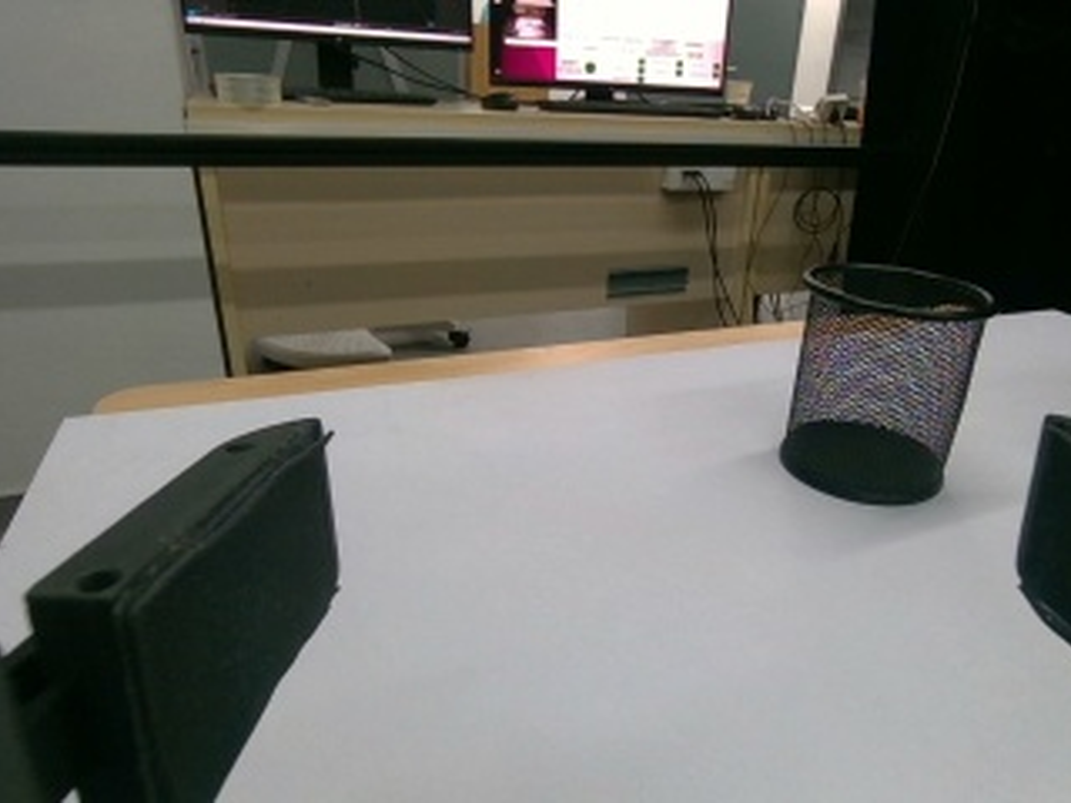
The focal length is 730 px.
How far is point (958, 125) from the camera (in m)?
1.428
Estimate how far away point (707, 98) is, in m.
1.901
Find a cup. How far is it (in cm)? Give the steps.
Pixel: (895, 326)
Endpoints: (798, 373), (964, 396)
Apparent size = √((964 − 798)² + (396 − 373)²) = 168 px
Actual size ≈ 7.6 cm
Depth = focal length × actual size / apparent size = 730 × 7.6 / 168 = 33.0 cm
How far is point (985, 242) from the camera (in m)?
1.564
